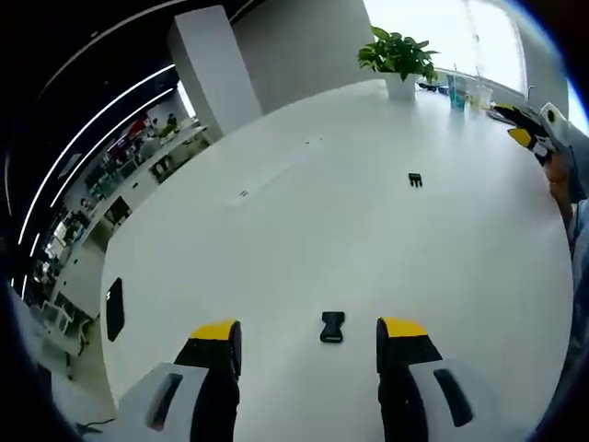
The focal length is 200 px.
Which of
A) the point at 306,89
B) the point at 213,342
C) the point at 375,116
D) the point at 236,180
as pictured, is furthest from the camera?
the point at 306,89

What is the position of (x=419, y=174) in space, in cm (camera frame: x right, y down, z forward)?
(17.9, -8.8, 25.3)

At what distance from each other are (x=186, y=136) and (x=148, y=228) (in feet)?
7.485

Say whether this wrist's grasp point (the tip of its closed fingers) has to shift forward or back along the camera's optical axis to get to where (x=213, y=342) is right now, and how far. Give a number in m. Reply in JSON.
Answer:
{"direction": "back", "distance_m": 0.049}

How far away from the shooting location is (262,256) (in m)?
0.237

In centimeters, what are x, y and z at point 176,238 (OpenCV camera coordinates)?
(-25.3, 1.3, 32.9)

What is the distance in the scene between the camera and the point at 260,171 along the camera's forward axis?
0.394 m

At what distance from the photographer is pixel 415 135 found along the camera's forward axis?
1.165 ft

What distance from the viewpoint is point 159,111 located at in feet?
9.141

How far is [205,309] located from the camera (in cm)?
20.4

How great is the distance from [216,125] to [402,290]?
8.740ft

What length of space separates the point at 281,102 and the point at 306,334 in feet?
10.802

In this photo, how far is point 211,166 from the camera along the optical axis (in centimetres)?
54.0

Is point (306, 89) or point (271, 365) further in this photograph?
point (306, 89)

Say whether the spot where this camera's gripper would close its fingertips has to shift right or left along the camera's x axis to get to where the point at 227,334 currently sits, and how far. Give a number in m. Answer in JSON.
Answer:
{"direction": "left", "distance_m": 0.035}

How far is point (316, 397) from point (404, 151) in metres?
0.398

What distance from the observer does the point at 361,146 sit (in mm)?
363

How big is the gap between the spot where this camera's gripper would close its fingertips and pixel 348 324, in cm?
6.2

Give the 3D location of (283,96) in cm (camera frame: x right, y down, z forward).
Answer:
(-30.1, -210.6, 249.0)

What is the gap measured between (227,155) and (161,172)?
379.5 centimetres

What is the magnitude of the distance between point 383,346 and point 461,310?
11.7 centimetres

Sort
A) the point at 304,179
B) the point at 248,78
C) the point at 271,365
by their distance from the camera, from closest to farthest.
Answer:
1. the point at 271,365
2. the point at 304,179
3. the point at 248,78

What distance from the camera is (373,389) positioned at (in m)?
0.111

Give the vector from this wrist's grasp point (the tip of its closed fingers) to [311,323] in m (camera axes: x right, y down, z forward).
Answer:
(0.010, 0.034, 0.042)

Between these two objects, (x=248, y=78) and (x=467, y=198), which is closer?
(x=467, y=198)

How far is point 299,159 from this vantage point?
38.3 centimetres
